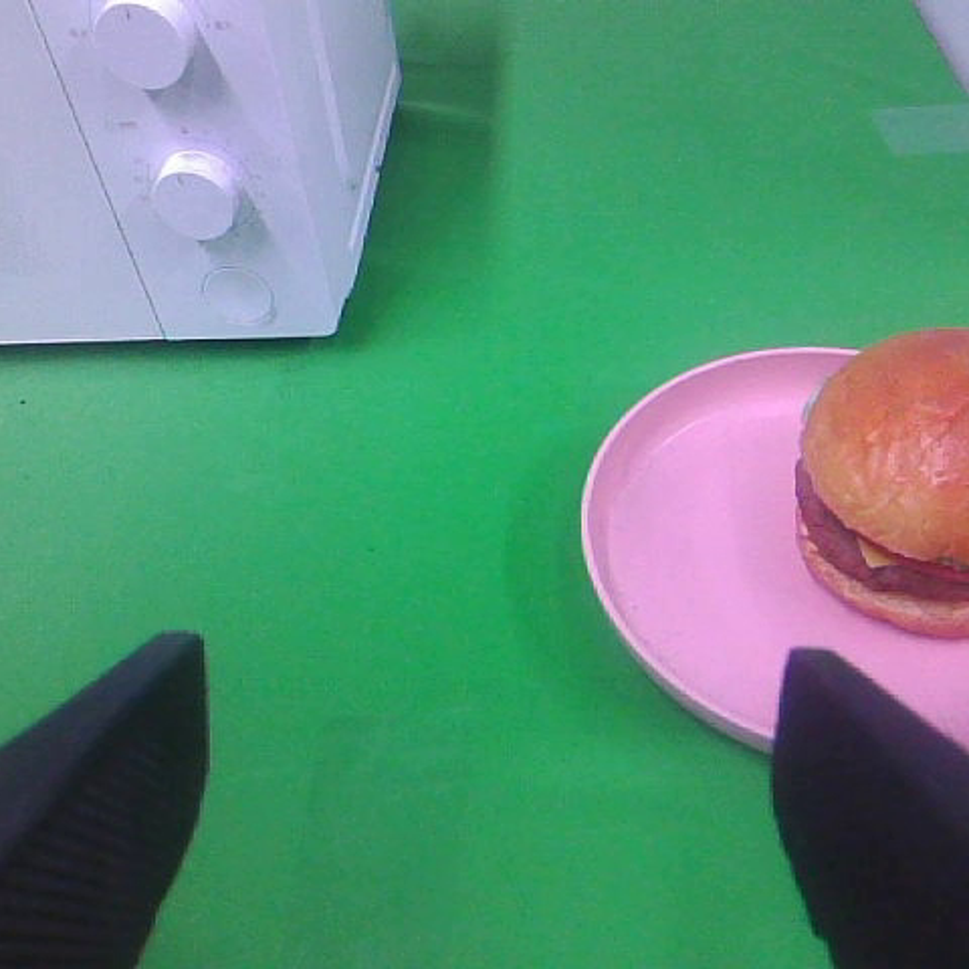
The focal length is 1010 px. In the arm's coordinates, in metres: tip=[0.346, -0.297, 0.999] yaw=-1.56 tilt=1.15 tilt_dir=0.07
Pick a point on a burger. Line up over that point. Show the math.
Burger: at (953, 473)
Spot straight below the gripper: below the picture
Error right in the picture ~ 0.132 m
Error up in the picture ~ 0.161 m
Picture right, in the arm's axes = (cos(yaw), sin(yaw)) = (cos(-1.56), sin(-1.56)) = (0.011, -1.000)
Picture up, in the arm's axes = (-sin(yaw), cos(yaw)) = (1.000, 0.011)
Move = error right * picture right + error up * picture up = 0.132 * (0.011, -1.000) + 0.161 * (1.000, 0.011) = (0.162, -0.130) m
Target = tip + move = (0.346, -0.297) + (0.162, -0.130) = (0.508, -0.427) m
Distance to move = sqrt(0.162**2 + (-0.130)**2) = 0.208 m
Lined up before moving (within 0.02 m)? 0.208 >= 0.02, so no
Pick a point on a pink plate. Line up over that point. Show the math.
Pink plate: at (701, 564)
Spot straight below the gripper: below the picture
Error right in the picture ~ 0.059 m
Error up in the picture ~ 0.196 m
Picture right, in the arm's axes = (cos(yaw), sin(yaw)) = (cos(-1.56), sin(-1.56)) = (0.011, -1.000)
Picture up, in the arm's axes = (-sin(yaw), cos(yaw)) = (1.000, 0.011)
Move = error right * picture right + error up * picture up = 0.059 * (0.011, -1.000) + 0.196 * (1.000, 0.011) = (0.197, -0.057) m
Target = tip + move = (0.346, -0.297) + (0.197, -0.057) = (0.543, -0.354) m
Distance to move = sqrt(0.197**2 + (-0.057)**2) = 0.205 m
Lined up before moving (within 0.02 m)? 0.205 >= 0.02, so no
